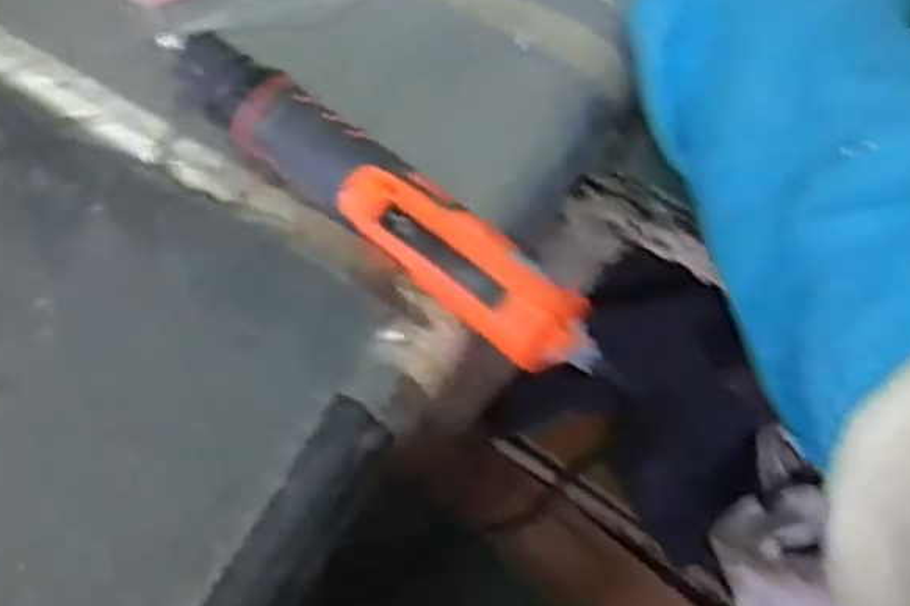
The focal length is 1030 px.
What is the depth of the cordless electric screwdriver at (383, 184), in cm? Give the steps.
Edge pixels: (178, 47), (593, 364)
True size parallel to the image plane ~ 24.1 cm
Apparent size = sqrt((593 - 178)**2 + (364 - 47)**2) = 522 px
Distance from the camera = focal length * true size / apparent size = 1030 * 24.1 / 522 = 47.6 cm
